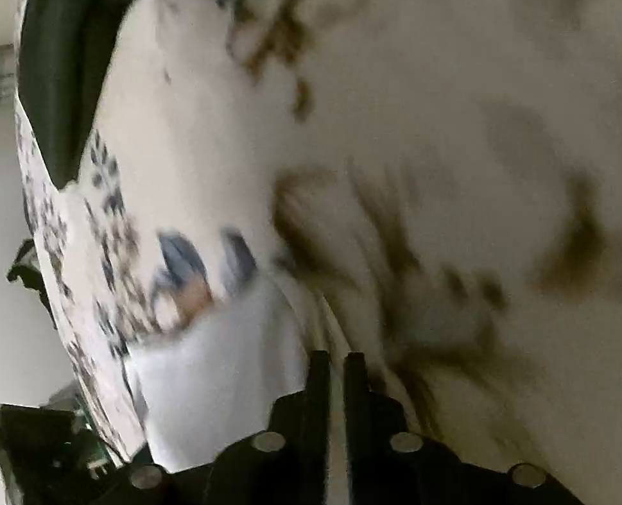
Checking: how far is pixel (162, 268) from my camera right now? ~239 millimeters
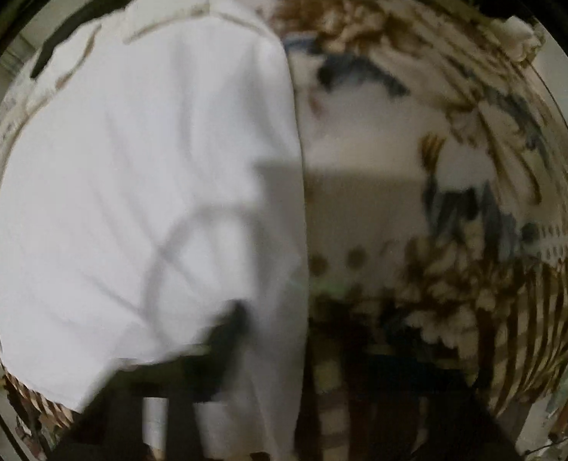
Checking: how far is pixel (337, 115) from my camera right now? ~83 millimeters
